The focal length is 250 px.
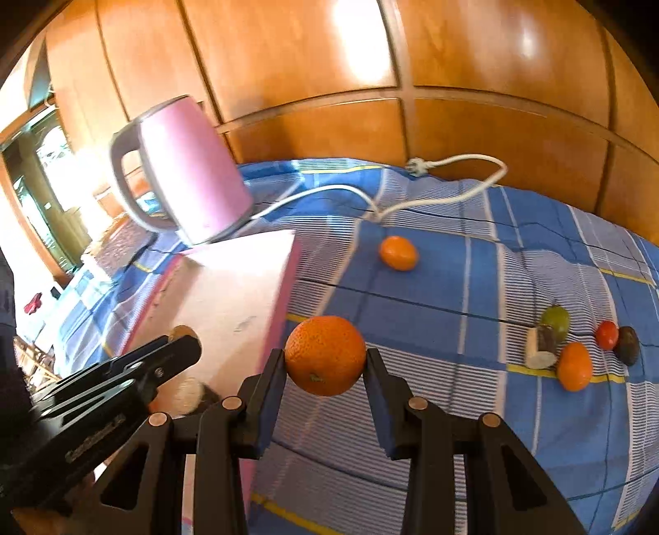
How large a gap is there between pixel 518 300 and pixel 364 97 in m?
0.36

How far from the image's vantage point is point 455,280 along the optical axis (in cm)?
22.3

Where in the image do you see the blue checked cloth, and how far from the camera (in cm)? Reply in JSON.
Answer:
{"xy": [452, 279], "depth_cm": 22.5}

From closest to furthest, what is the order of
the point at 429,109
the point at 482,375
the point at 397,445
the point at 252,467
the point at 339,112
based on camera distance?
the point at 397,445, the point at 252,467, the point at 482,375, the point at 429,109, the point at 339,112

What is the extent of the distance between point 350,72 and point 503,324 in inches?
15.98

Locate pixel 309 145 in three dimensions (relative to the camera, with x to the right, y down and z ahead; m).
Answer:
(-0.028, -0.265, 0.419)

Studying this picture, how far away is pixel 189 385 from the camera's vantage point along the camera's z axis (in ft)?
0.56

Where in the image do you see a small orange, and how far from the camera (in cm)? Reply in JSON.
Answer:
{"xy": [398, 252], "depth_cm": 24.1}

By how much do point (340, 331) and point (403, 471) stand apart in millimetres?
111

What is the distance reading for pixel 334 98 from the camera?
1.109ft

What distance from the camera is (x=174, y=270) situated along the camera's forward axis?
312 mm

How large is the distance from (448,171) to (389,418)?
40.9 centimetres

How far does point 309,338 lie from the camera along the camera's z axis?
108 mm

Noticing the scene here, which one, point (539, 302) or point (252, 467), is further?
point (539, 302)

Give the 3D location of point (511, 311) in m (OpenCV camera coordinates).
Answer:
(0.175, 0.023, 0.189)

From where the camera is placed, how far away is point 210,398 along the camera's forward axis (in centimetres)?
16.9

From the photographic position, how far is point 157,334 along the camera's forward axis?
25.5 cm

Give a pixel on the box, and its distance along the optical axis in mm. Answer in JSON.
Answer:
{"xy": [246, 254], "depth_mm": 306}

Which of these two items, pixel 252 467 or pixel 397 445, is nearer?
pixel 397 445

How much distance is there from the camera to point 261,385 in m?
0.09
